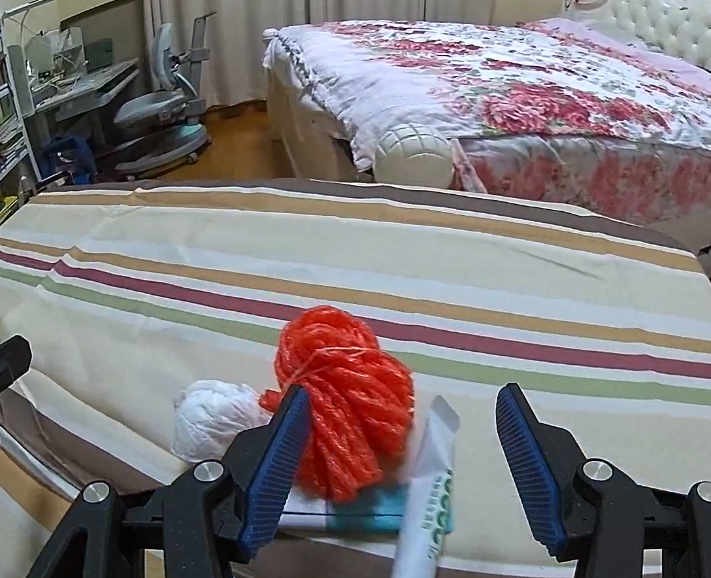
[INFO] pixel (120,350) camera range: 22.0 centimeters.
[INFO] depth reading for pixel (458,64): 72.7 centimeters.
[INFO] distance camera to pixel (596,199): 60.5 centimeters.
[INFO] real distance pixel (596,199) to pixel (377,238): 53.0 centimeters.
